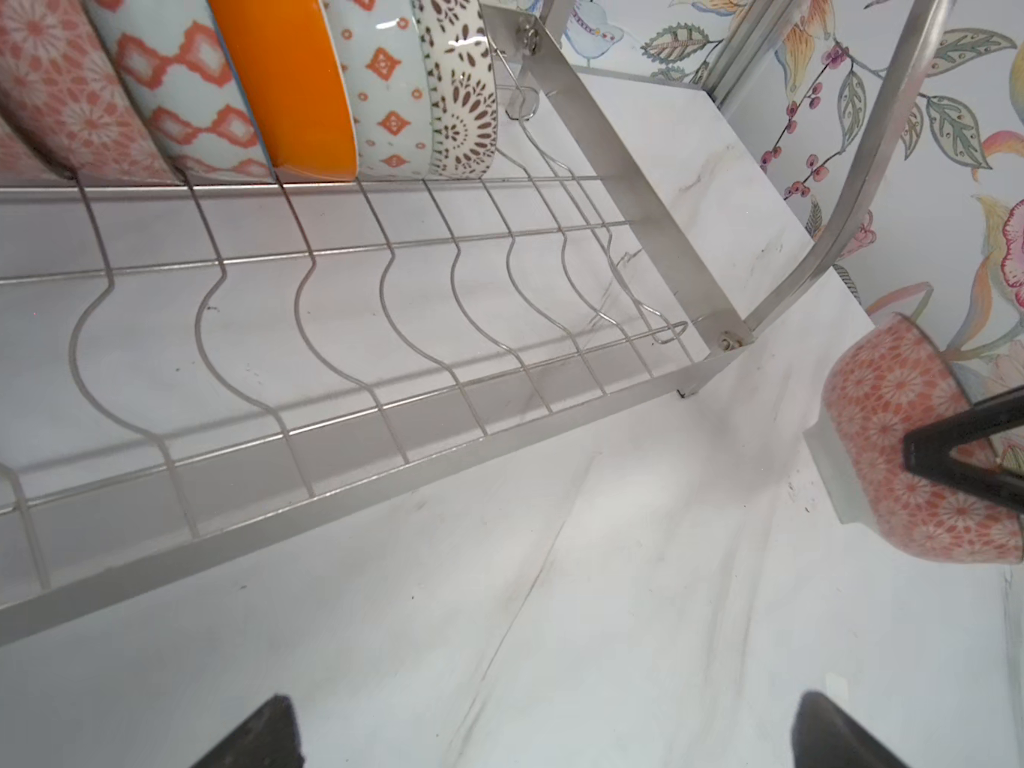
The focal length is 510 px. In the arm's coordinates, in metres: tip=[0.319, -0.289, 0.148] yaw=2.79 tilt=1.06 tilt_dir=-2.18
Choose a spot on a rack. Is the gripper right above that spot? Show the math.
Rack: at (198, 367)
Going straight down, the gripper lands at: (408, 745)
Error right in the picture ≈ -0.115 m
Error up in the picture ≈ 0.139 m
Picture right, in the arm's axes = (cos(yaw), sin(yaw)) = (cos(2.79), sin(2.79)) = (-0.939, 0.344)
Picture up, in the arm's axes = (-sin(yaw), cos(yaw)) = (-0.344, -0.939)
Move = error right * picture right + error up * picture up = -0.115 * (-0.939, 0.344) + 0.139 * (-0.344, -0.939) = (0.060, -0.170) m
Target = tip + move = (0.319, -0.289) + (0.060, -0.170) = (0.379, -0.459) m
Distance to move = sqrt(0.060^2 + (-0.170)^2) = 0.180 m
Lined up (within 0.02 m)? 0.180 >= 0.02, so no
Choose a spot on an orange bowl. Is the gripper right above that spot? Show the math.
Orange bowl: at (273, 32)
Going straight down, the gripper lands at: (408, 745)
Error right in the picture ≈ -0.101 m
Error up in the picture ≈ 0.208 m
Picture right, in the arm's axes = (cos(yaw), sin(yaw)) = (cos(2.79), sin(2.79)) = (-0.939, 0.344)
Picture up, in the arm's axes = (-sin(yaw), cos(yaw)) = (-0.344, -0.939)
Move = error right * picture right + error up * picture up = -0.101 * (-0.939, 0.344) + 0.208 * (-0.344, -0.939) = (0.023, -0.230) m
Target = tip + move = (0.319, -0.289) + (0.023, -0.230) = (0.342, -0.519) m
Distance to move = sqrt(0.023^2 + (-0.230)^2) = 0.231 m
Lined up (within 0.02 m)? 0.231 >= 0.02, so no
